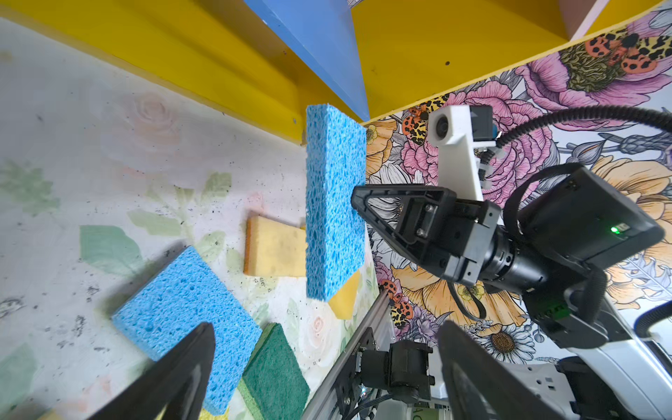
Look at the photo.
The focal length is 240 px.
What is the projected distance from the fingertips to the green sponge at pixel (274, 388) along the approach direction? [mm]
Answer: 95
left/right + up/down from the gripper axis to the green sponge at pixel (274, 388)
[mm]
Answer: 61 left; 219 down
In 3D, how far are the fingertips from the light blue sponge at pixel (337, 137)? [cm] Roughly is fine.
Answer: 11
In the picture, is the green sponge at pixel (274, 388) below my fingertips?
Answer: yes
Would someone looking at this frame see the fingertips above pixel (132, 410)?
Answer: yes
